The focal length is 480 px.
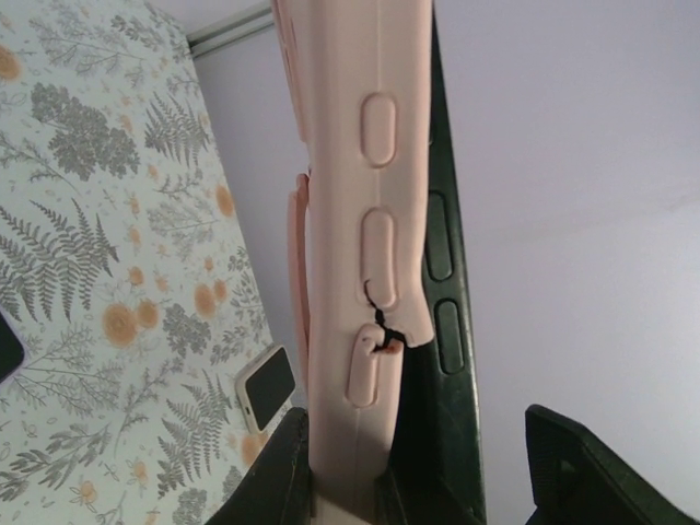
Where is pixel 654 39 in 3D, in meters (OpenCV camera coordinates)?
(0.391, -0.286, 0.613)

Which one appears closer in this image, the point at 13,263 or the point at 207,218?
the point at 13,263

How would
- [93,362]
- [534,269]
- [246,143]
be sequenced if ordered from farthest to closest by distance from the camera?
[246,143]
[534,269]
[93,362]

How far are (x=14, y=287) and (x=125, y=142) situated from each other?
0.22 meters

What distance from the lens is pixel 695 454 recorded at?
0.67 meters

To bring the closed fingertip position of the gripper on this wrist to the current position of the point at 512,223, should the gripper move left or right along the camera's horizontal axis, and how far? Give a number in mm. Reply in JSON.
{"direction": "right", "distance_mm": 233}

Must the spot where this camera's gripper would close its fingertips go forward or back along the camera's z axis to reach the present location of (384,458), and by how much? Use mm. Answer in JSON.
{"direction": "back", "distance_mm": 25}

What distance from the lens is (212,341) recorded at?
567 millimetres

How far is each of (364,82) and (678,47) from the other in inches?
29.25

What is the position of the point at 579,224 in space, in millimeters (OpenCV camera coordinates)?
(318, -52, 664)

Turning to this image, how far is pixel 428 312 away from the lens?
6.1cm

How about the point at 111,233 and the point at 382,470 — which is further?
the point at 111,233

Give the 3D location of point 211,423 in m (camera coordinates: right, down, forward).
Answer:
(-0.155, 0.181, 0.525)

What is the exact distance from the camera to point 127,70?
53.4 centimetres

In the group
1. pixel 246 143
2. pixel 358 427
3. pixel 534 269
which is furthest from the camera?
pixel 246 143

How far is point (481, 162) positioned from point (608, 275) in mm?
235

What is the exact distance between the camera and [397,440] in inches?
2.75

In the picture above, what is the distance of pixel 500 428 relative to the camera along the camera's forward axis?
728mm

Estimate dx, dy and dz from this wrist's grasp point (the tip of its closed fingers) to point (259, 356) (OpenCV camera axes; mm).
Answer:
(-127, 98, 574)

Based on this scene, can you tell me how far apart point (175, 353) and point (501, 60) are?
22.27 inches

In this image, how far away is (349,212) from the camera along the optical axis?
5.4cm

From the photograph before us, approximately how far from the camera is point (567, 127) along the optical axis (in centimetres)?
64.9

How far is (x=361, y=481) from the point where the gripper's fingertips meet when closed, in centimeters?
2.8

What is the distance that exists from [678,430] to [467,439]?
2.547ft

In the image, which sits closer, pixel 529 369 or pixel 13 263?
pixel 13 263

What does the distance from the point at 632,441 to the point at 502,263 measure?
31.8 centimetres

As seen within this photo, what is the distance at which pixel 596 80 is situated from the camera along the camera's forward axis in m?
0.63
